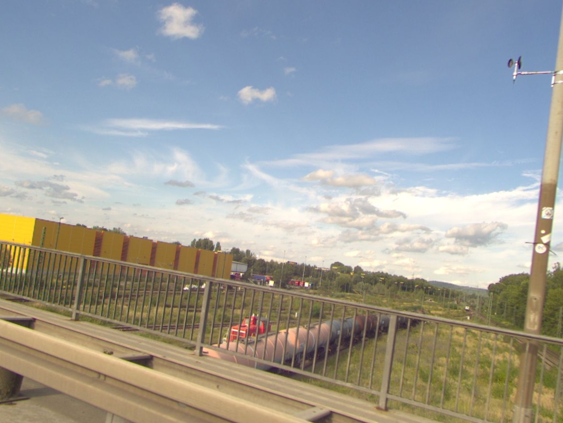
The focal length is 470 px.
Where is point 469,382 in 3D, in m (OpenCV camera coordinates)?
(20.86, 18.34, 51.52)

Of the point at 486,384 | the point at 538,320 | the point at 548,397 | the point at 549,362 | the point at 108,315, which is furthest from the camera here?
the point at 486,384

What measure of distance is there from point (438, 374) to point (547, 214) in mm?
52023

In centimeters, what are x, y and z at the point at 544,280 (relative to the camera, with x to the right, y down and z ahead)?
(250, 63, 451)

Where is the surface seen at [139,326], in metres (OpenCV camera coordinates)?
(-18.92, 14.79, 61.74)

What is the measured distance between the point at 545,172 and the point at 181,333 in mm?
61359

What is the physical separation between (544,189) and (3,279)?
841 centimetres

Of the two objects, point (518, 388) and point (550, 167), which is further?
point (518, 388)

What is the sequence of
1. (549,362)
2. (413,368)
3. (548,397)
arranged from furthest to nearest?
(413,368) > (548,397) > (549,362)

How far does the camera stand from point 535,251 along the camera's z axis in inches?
182

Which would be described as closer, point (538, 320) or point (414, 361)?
point (538, 320)

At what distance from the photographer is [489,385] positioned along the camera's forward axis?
175ft

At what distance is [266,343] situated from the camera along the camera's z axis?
3812cm

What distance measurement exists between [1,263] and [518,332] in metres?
8.33

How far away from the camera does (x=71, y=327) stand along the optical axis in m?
54.3

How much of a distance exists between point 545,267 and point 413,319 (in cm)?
131

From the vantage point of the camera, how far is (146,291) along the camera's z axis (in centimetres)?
659

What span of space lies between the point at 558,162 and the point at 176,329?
64435mm

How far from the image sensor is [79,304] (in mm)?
7240

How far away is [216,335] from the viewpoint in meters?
62.8

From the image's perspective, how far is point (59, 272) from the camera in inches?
296

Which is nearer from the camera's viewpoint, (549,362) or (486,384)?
(549,362)

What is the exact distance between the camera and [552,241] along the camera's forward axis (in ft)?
14.9
